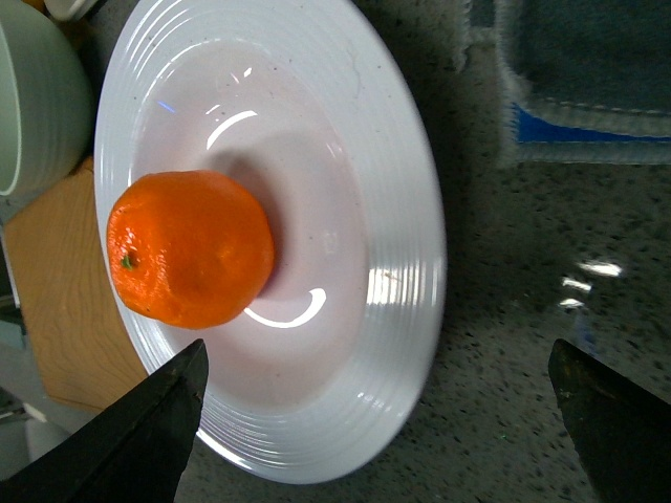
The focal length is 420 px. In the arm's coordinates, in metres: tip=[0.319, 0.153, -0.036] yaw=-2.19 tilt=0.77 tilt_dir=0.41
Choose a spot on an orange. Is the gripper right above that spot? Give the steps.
Orange: at (192, 250)
Going straight down, the gripper lands at: (427, 321)
Gap right in the picture ≈ -0.089 m
Gap up in the picture ≈ 0.014 m
Picture right, in the arm's axes = (cos(yaw), sin(yaw)) = (cos(-2.19), sin(-2.19)) = (-0.580, -0.814)
Picture up, in the arm's axes = (-sin(yaw), cos(yaw)) = (0.814, -0.580)
Move = gap right * picture right + gap up * picture up = -0.089 * (-0.580, -0.814) + 0.014 * (0.814, -0.580) = (0.063, 0.064) m
New position = tip + move = (0.319, 0.153) + (0.063, 0.064) = (0.382, 0.217) m
Length of the move = sqrt(0.063^2 + 0.064^2) = 0.090 m
Lined up (within 0.02 m)? 0.090 >= 0.02, so no
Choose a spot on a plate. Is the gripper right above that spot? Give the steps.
Plate: at (283, 96)
Going straight down, the gripper lands at: (427, 321)
Gap right in the picture ≈ -0.079 m
Gap up in the picture ≈ 0.076 m
Picture right, in the arm's axes = (cos(yaw), sin(yaw)) = (cos(-2.19), sin(-2.19)) = (-0.580, -0.814)
Picture up, in the arm's axes = (-sin(yaw), cos(yaw)) = (0.814, -0.580)
Move = gap right * picture right + gap up * picture up = -0.079 * (-0.580, -0.814) + 0.076 * (0.814, -0.580) = (0.108, 0.020) m
New position = tip + move = (0.319, 0.153) + (0.108, 0.020) = (0.427, 0.173) m
Length of the move = sqrt(0.108^2 + 0.020^2) = 0.110 m
Lined up (within 0.02 m)? 0.110 >= 0.02, so no
